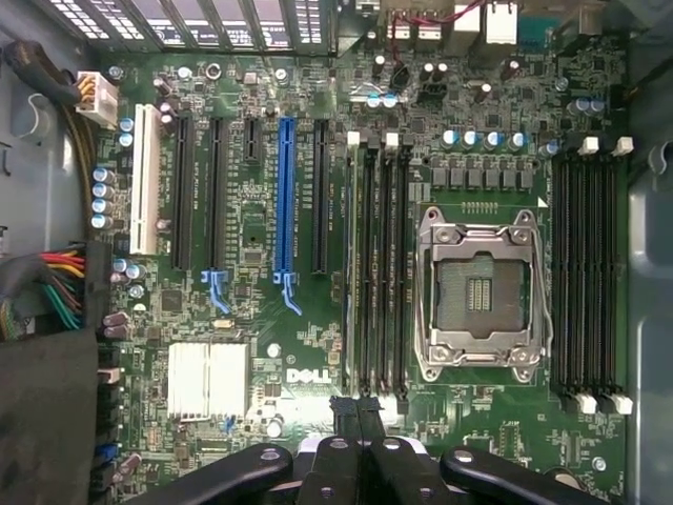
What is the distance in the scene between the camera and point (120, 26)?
0.229m

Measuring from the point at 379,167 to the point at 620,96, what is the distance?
0.156 m

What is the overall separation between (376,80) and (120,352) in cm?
22.8

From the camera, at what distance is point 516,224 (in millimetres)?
251

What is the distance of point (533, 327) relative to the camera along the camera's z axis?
0.248 metres

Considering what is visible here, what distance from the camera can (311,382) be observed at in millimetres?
249

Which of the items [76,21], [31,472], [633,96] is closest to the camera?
[31,472]

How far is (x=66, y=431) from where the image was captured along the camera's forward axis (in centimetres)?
19.9

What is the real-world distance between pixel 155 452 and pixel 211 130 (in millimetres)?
196

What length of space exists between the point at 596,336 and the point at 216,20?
11.19 inches

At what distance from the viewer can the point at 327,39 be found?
0.780 feet

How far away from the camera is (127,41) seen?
0.243 meters

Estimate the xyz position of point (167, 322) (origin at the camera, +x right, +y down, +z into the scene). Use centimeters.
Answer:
(-10.1, 3.9, 24.9)

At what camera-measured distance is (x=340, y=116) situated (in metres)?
0.254

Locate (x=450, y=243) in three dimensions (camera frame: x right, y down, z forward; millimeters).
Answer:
(69, -8, 248)

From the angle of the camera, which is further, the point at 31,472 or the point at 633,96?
the point at 633,96

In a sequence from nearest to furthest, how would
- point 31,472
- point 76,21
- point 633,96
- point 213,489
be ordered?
point 213,489
point 31,472
point 76,21
point 633,96

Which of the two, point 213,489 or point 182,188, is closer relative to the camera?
point 213,489

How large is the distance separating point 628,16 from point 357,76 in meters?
0.161

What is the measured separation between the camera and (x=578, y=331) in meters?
0.247

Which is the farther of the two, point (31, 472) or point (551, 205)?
point (551, 205)

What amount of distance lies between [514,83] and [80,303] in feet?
0.940

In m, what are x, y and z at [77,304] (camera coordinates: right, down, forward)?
(-0.141, 0.026, 0.224)
